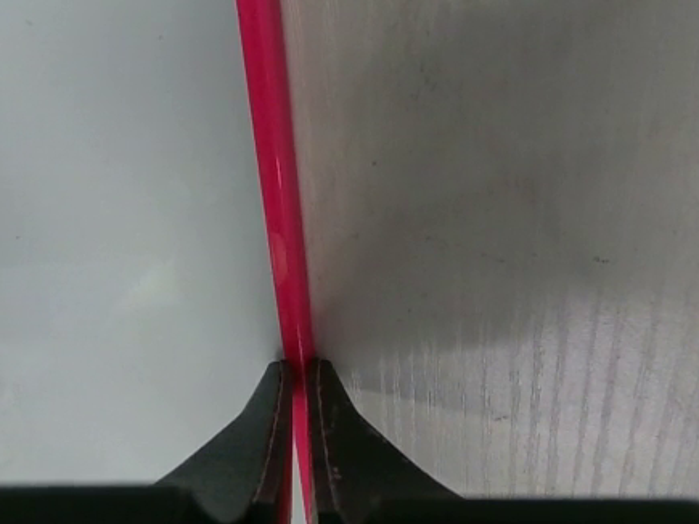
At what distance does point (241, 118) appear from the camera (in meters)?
0.120

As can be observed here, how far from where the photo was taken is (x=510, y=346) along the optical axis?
4.99 inches

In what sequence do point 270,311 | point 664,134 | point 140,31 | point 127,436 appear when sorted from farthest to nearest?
point 127,436, point 270,311, point 140,31, point 664,134

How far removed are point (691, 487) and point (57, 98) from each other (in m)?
0.156

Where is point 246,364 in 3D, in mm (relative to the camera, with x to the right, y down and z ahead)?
(-26, 26, 154)

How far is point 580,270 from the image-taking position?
4.47 inches

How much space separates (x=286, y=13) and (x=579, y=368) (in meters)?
0.085

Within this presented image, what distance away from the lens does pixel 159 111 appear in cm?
12.6

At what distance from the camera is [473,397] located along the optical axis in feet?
0.448

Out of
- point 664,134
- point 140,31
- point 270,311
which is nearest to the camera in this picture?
point 664,134

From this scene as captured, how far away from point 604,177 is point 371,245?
1.72 inches

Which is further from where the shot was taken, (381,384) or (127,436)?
(127,436)

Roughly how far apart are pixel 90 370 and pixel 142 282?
4.7 cm

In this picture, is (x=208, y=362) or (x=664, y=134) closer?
(x=664, y=134)

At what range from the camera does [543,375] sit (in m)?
0.127

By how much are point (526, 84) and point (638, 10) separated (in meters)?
0.017

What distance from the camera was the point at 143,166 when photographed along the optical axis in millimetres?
135

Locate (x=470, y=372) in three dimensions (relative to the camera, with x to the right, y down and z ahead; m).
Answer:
(0.025, 0.023, 0.133)

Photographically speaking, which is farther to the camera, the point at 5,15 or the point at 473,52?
the point at 5,15

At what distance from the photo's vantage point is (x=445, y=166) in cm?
11.2

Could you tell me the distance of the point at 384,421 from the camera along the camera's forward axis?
14.9cm

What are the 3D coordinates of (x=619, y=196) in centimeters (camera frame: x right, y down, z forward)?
(4.4, -1.0, 10.5)

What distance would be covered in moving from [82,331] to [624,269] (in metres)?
0.139
